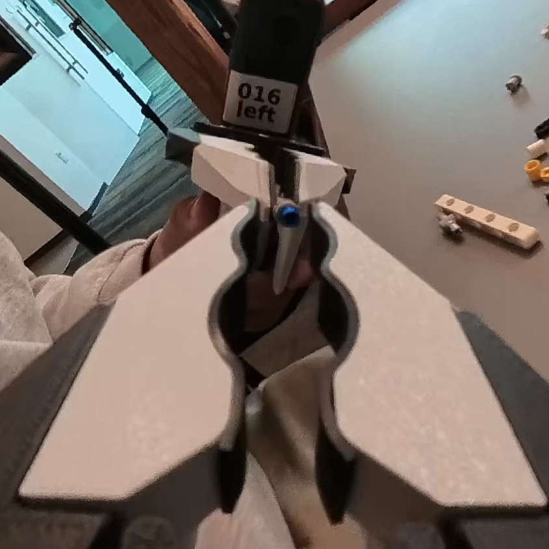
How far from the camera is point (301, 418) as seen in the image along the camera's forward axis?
30.9 centimetres

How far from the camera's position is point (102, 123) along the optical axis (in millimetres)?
4910

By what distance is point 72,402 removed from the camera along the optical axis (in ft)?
0.254

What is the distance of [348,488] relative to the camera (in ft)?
0.245

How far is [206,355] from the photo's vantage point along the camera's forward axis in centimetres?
8.5

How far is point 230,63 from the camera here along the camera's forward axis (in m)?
0.283

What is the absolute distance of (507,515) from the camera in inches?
2.51

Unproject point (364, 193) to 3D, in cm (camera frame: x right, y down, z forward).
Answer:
(6.4, -5.8, 36.5)

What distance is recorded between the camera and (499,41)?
387 millimetres

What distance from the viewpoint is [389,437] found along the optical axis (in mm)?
72
